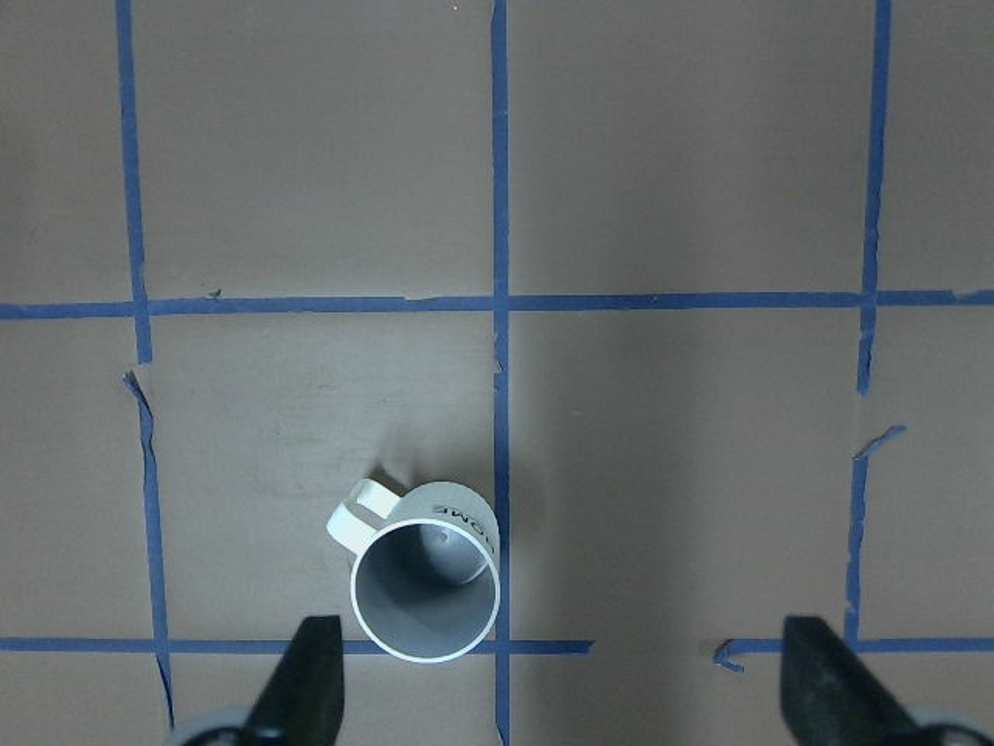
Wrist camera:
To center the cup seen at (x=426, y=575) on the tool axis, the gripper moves 6 cm to the left and 11 cm down.
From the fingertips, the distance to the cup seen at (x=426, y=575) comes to 35 cm.
